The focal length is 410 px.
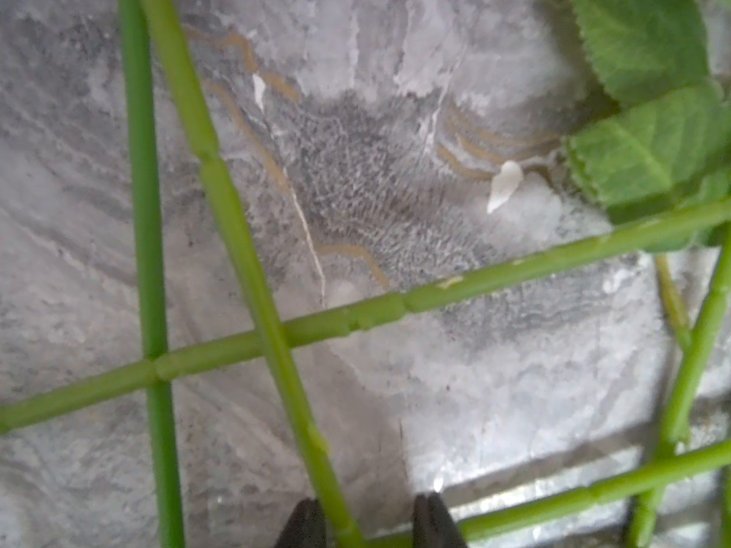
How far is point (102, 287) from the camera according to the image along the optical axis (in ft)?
0.301

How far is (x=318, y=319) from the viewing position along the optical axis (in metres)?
0.091

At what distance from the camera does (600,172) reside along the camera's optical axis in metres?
0.083

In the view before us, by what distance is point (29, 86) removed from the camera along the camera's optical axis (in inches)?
3.46

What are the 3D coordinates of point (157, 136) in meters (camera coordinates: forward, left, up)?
(0.091, 0.046, 0.028)

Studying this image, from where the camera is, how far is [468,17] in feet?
0.315

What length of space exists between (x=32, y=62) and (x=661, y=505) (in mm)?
184

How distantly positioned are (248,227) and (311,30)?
44 millimetres

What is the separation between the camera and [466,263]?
0.328 feet

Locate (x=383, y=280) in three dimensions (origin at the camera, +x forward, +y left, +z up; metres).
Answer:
(0.098, -0.004, -0.002)

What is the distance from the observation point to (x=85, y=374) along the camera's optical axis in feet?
0.304

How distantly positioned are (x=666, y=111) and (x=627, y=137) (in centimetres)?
1.1

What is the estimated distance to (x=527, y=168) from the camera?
0.328 ft

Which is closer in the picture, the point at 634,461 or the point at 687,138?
the point at 687,138

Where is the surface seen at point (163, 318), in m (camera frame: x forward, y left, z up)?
(0.093, 0.046, -0.010)

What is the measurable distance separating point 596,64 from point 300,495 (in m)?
0.116

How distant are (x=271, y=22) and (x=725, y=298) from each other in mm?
126

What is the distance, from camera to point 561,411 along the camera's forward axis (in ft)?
0.344

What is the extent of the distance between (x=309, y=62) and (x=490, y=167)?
0.158 ft
